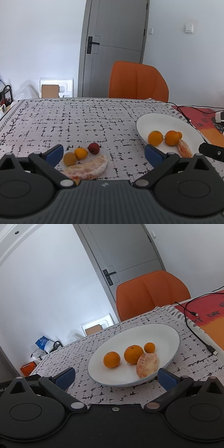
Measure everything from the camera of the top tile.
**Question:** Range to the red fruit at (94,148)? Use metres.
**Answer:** 0.248 m

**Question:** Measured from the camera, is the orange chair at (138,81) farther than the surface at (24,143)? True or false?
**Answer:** true

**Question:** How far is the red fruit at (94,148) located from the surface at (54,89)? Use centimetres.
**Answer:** 151.2 cm

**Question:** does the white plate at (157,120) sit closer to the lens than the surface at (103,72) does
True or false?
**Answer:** true

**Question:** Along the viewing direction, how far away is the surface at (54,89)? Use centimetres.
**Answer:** 153.7 cm

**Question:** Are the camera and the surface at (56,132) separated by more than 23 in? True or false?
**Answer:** false

